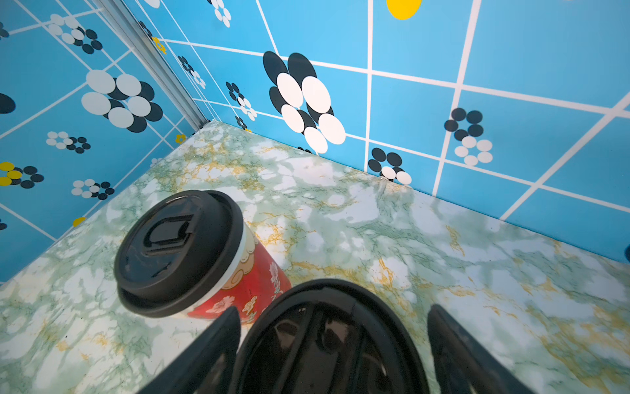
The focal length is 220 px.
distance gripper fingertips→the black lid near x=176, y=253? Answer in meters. About 0.11 m
